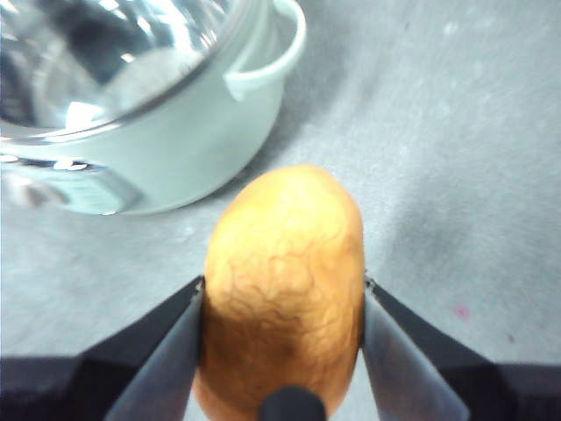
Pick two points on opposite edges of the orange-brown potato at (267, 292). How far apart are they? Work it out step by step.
Physical span ≈ 4.4 cm
Endpoints: (206, 287), (362, 302)
Apparent span = √((362 - 206)² + (302 - 287)²) = 157 px
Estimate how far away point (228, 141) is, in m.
0.294
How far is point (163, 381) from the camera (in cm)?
9.0
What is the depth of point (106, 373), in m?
0.066
